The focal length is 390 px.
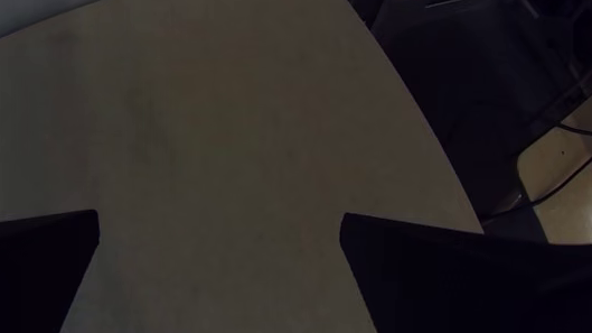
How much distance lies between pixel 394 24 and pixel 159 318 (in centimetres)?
67.6

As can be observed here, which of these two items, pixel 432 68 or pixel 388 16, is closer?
pixel 388 16

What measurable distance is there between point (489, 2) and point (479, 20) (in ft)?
0.69

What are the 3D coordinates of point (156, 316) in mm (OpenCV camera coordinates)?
(-102, 119, 267)

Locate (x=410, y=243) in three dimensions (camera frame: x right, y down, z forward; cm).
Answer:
(2.5, 1.7, 8.1)

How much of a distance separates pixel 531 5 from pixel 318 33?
2077 mm

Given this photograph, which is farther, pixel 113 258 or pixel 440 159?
pixel 440 159

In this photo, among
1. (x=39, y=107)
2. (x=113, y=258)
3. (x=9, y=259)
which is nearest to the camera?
(x=9, y=259)

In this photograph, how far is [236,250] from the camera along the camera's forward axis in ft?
0.98

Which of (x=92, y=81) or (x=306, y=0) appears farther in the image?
(x=306, y=0)

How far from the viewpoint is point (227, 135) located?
1.081ft

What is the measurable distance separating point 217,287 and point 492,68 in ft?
5.80

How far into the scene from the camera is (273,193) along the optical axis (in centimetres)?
31.9

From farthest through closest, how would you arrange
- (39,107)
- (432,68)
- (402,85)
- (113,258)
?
(432,68), (402,85), (39,107), (113,258)

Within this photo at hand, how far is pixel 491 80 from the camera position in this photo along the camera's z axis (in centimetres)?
160.6

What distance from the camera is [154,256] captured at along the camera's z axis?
0.28m

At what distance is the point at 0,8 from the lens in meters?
0.30

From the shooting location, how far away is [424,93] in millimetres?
1506

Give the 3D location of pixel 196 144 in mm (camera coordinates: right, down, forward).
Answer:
(-85, -19, 322)

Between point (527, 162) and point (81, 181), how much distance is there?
59.2cm

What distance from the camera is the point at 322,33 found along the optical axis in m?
0.39

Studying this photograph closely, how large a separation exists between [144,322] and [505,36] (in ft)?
6.80

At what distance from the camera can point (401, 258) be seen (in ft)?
0.28
